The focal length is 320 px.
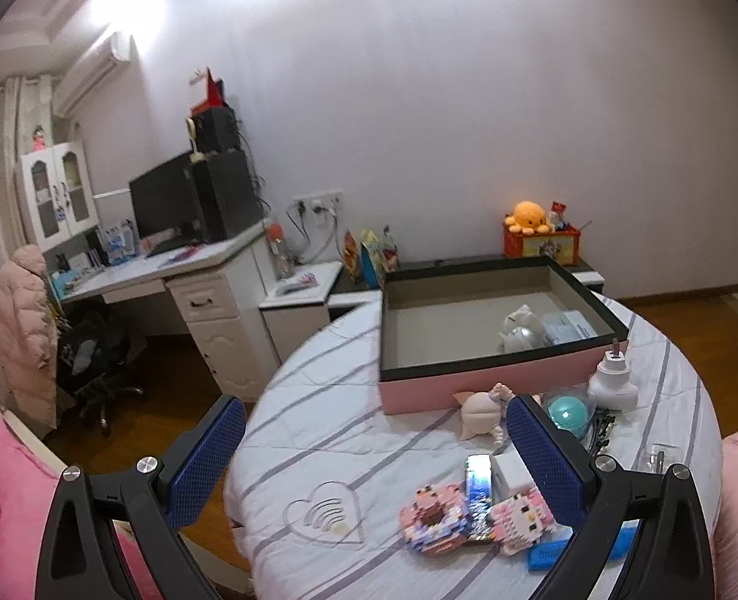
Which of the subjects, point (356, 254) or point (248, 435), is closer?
point (248, 435)

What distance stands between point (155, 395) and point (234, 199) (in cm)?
124.7

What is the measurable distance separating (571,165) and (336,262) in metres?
1.277

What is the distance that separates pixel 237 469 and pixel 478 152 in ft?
4.713

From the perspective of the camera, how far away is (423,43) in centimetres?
104.1

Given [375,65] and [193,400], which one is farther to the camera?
[193,400]

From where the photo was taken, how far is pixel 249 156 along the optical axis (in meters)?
1.368

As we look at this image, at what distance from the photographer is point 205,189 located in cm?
111.7

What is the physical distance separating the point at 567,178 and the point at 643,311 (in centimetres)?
97.5

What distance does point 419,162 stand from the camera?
1.311 meters

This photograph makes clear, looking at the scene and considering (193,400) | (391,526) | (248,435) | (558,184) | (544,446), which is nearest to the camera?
(544,446)

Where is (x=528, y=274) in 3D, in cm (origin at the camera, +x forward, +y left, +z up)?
(47.2, -26.2, 4.2)

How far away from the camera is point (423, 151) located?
4.217 ft

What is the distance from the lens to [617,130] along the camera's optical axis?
104.8 centimetres

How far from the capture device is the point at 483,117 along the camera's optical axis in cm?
117.2

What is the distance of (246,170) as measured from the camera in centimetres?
129.9

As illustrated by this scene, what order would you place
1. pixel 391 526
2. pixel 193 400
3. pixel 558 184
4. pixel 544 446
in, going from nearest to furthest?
pixel 544 446, pixel 391 526, pixel 558 184, pixel 193 400

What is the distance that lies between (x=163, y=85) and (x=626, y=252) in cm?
279.3

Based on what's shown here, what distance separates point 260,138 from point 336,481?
4.975 feet

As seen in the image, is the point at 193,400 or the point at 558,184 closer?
the point at 558,184

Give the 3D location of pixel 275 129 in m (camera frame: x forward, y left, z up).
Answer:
(1.298, 0.445, 0.810)

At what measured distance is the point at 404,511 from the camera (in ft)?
0.671

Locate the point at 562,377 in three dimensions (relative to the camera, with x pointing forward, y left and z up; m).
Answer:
(0.281, -0.205, -0.082)
